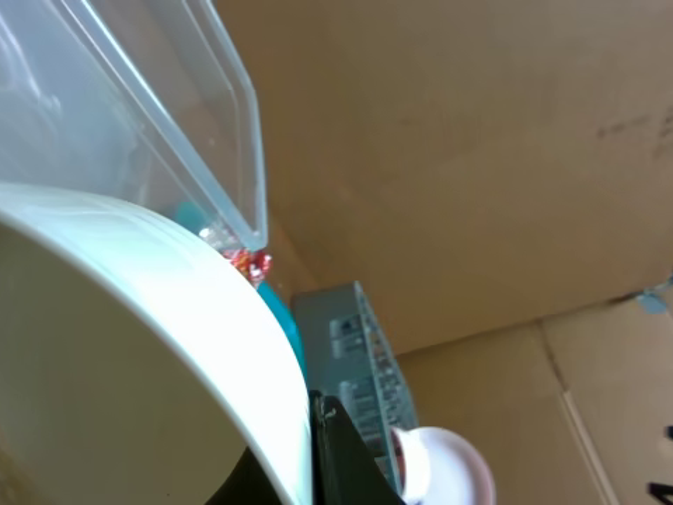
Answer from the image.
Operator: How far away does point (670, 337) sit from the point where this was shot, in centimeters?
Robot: 112.5 cm
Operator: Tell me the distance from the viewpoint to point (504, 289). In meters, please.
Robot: 1.096 m
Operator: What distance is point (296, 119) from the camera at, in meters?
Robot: 0.645 m
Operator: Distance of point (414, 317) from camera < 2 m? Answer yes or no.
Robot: yes
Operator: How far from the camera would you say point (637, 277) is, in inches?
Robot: 44.8 in
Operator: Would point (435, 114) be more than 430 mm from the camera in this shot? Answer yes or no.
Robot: yes
